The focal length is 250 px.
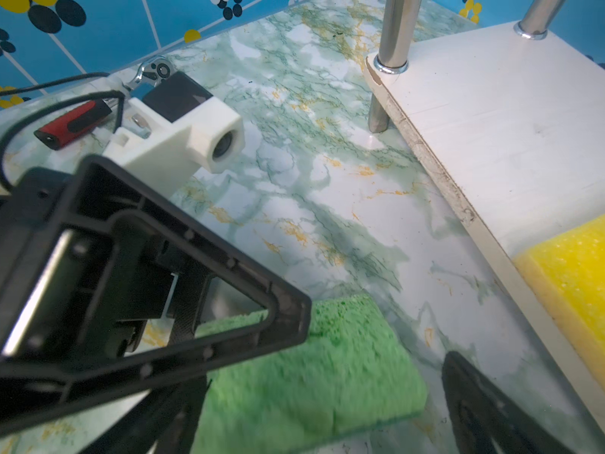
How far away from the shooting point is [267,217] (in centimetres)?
23.3

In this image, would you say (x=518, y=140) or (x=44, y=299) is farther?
(x=518, y=140)

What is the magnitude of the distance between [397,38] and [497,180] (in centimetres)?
13.0

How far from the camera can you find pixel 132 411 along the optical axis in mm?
70

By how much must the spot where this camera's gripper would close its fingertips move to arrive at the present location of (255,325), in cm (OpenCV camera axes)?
(-2.2, -1.8, -1.0)

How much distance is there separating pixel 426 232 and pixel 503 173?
0.238 feet

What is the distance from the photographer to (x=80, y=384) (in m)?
0.069

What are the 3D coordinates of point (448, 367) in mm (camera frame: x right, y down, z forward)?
(51, 46, 86)

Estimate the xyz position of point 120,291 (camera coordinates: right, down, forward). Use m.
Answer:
(-0.055, 0.018, 0.083)

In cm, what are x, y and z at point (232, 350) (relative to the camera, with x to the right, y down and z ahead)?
(-2.1, 3.6, 8.3)

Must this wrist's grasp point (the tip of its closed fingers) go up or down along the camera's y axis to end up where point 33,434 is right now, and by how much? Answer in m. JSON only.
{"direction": "down", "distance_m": 0.070}

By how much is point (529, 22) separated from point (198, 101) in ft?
1.033

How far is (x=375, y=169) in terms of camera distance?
24.9cm

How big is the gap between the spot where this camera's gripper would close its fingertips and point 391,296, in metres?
0.118

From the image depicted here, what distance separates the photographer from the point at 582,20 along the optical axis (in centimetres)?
29.8

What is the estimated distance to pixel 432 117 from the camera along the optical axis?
186mm

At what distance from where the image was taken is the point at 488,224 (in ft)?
0.473

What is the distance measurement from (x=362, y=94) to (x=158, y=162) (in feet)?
0.831

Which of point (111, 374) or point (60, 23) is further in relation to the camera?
point (60, 23)

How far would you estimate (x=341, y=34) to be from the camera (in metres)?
0.362

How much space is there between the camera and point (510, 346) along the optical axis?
0.172 meters

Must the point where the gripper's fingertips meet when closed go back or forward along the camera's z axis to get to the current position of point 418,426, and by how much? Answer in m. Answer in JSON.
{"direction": "forward", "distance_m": 0.063}

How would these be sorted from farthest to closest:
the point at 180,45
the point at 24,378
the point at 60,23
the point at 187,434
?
the point at 180,45 > the point at 60,23 > the point at 187,434 > the point at 24,378

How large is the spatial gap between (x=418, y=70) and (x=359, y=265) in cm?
16.8

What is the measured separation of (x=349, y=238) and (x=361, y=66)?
23.8 centimetres

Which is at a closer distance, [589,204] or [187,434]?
[187,434]

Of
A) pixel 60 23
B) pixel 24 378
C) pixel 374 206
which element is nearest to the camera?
pixel 24 378
